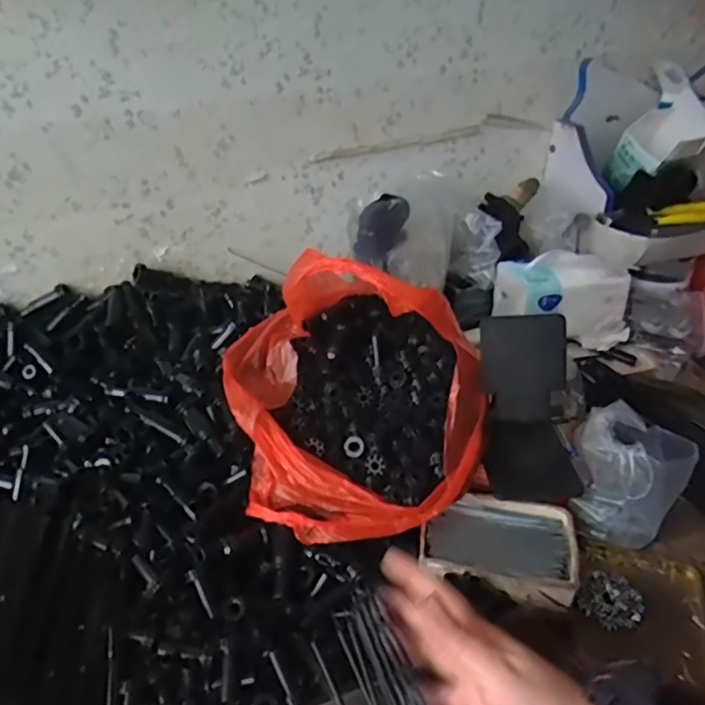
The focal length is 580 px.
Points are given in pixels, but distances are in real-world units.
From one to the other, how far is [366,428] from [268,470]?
9.6 centimetres

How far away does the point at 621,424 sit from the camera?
0.59 meters

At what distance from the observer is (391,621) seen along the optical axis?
0.40 metres

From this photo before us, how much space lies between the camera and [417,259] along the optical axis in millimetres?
719

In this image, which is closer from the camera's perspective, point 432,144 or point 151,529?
point 151,529

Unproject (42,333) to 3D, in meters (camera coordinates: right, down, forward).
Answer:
(-0.353, -0.022, 0.664)

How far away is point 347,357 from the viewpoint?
57.8 cm

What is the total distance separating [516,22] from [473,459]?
0.59m

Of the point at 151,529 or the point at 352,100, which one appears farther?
the point at 352,100

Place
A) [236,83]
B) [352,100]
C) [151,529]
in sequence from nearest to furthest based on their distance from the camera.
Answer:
[151,529] < [236,83] < [352,100]

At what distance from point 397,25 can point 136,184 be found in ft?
1.19

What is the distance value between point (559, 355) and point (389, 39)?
0.44m

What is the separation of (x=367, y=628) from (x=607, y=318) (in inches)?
20.60

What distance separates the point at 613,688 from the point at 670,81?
84.5cm

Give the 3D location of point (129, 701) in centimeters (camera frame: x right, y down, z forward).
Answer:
(-14.6, 22.8, 38.1)

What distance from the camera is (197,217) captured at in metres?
0.72

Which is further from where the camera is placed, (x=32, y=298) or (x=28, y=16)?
(x=32, y=298)

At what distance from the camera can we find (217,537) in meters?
0.46

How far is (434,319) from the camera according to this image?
0.51m

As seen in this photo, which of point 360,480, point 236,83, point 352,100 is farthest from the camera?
point 352,100

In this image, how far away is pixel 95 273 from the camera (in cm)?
70.0

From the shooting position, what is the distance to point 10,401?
60.3 cm

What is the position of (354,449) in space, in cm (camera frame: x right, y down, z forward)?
(0.2, 8.7, 52.6)
